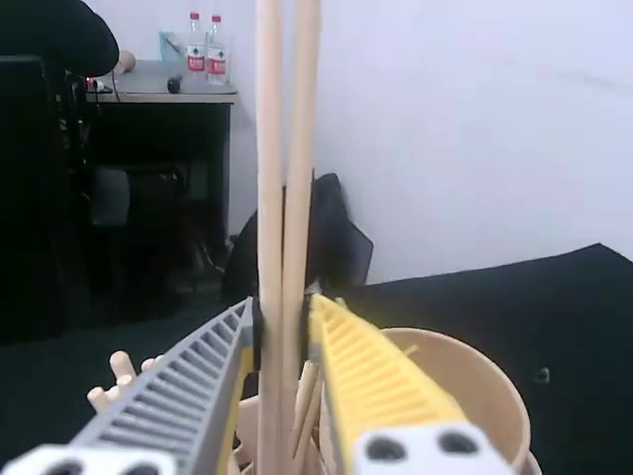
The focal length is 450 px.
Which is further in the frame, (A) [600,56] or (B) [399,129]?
(B) [399,129]

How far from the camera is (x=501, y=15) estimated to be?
699 mm

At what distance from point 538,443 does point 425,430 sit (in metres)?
0.395

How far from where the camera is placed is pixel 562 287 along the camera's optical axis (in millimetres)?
613

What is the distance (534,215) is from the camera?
69.7 centimetres

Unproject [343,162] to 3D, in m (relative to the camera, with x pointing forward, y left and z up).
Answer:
(1.115, -0.097, 0.170)

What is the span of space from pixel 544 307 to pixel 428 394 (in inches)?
22.07

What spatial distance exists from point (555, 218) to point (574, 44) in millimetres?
242

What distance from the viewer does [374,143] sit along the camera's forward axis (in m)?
1.004

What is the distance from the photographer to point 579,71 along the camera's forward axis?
61.2cm

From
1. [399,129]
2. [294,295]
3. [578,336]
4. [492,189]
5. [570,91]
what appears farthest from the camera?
[399,129]

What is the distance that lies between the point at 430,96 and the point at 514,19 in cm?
19.4

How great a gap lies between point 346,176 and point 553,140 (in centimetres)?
52.2

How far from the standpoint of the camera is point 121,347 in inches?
17.05

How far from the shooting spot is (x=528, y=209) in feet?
2.311

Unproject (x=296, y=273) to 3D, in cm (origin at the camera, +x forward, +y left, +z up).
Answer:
(12.4, 0.2, -1.2)

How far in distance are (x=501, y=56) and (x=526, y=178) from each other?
0.639ft

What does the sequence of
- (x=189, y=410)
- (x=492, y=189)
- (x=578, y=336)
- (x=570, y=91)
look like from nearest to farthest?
1. (x=189, y=410)
2. (x=578, y=336)
3. (x=570, y=91)
4. (x=492, y=189)

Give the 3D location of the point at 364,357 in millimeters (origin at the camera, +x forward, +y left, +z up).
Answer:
(99, -13, -28)

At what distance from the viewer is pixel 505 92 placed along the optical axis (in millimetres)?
710

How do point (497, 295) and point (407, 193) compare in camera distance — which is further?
point (407, 193)

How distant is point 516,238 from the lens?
2.389 feet
